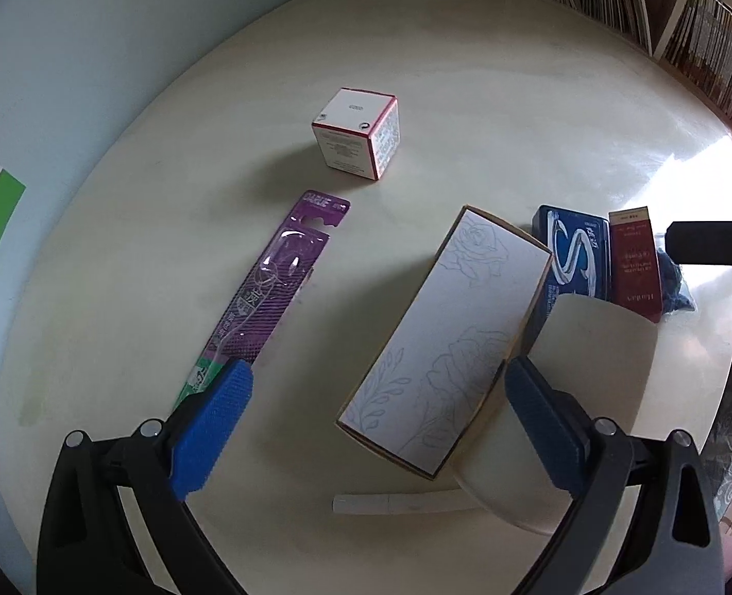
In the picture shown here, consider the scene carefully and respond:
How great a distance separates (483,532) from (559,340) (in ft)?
0.398

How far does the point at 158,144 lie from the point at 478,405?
0.361 metres

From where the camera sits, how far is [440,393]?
0.114 m

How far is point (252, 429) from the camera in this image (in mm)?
168

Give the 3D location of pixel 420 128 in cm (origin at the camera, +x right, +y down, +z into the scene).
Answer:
(4.0, -12.6, 21.0)

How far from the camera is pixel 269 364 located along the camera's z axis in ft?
0.583

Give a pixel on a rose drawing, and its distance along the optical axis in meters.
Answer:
(472,369), 0.115 meters

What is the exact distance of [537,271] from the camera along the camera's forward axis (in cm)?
12.2

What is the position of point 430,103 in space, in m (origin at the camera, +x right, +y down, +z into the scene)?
(0.051, -0.155, 0.217)

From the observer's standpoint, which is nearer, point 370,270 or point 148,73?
point 370,270

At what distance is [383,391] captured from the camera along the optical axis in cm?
11.6

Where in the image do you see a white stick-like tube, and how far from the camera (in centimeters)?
(404, 503), 14.6 centimeters

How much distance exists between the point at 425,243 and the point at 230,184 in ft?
0.509

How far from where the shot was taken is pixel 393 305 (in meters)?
0.178

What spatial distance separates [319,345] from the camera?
0.177 meters

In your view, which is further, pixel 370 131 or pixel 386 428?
pixel 370 131

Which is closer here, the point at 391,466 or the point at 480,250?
the point at 480,250

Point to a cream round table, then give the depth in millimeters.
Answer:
(480, 125), 205 millimeters

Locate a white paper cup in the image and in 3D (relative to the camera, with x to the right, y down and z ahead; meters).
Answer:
[601, 356], at (0.084, 0.023, 0.090)

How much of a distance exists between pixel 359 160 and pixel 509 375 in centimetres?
15.2

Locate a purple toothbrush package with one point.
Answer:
(270, 285)

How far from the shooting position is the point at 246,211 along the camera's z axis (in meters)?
0.209
